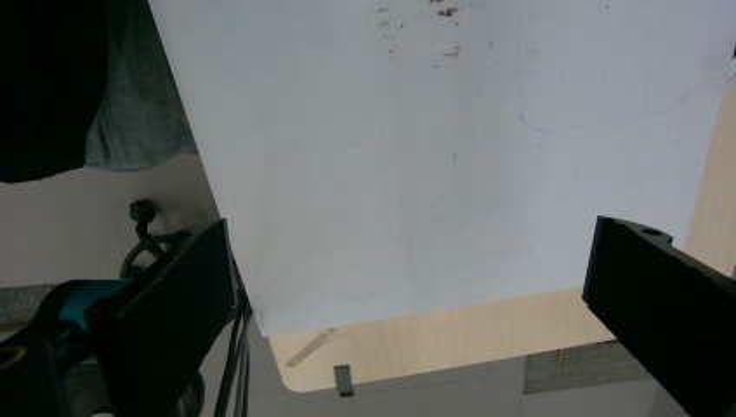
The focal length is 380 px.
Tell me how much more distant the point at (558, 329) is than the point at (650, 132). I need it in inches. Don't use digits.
five inches
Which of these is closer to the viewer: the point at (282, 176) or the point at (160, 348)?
the point at (160, 348)
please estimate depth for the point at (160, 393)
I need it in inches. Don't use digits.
three inches
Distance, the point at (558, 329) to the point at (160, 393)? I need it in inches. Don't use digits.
twenty-one inches
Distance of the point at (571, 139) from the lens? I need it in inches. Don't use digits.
fifteen inches
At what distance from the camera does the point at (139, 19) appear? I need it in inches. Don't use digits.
fifteen inches
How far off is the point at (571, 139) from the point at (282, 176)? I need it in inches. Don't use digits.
eleven inches
